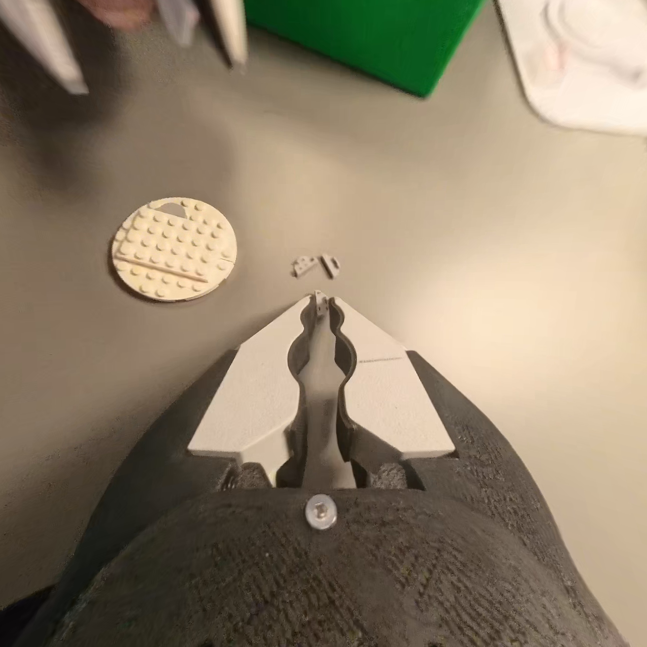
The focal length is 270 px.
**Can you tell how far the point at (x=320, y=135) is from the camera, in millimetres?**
189 mm

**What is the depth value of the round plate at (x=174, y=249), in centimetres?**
14.7 cm

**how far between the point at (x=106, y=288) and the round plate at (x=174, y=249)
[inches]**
1.6 in

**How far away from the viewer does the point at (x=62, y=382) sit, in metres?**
0.130 m

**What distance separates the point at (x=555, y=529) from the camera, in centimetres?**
5.1 cm

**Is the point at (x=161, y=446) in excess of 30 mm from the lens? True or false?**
True

